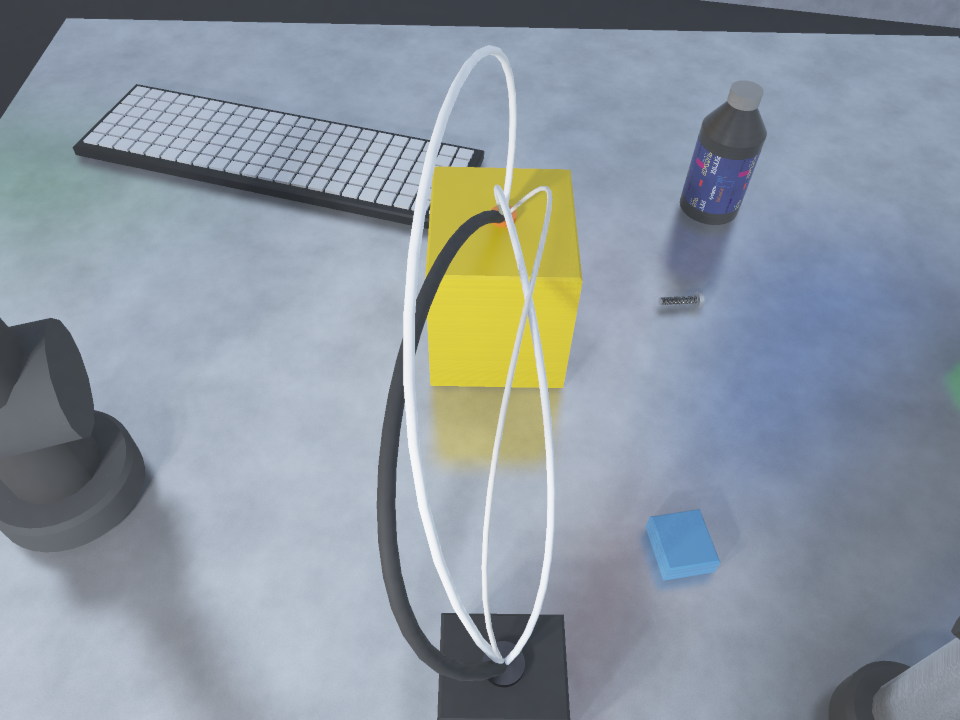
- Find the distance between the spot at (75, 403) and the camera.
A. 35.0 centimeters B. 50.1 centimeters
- B
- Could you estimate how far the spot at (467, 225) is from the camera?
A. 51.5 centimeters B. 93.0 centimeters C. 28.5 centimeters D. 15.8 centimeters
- A
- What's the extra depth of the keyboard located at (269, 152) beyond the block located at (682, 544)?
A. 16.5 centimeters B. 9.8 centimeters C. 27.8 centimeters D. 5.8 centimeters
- C
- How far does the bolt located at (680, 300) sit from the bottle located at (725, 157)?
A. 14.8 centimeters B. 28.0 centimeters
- A
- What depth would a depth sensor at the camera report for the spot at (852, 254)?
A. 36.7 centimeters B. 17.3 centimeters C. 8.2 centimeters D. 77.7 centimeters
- D
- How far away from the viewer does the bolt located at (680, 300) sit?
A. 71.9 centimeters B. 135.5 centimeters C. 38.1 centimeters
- A
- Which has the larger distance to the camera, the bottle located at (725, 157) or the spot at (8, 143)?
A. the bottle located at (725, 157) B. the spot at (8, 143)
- B
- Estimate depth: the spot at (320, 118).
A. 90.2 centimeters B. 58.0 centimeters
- A
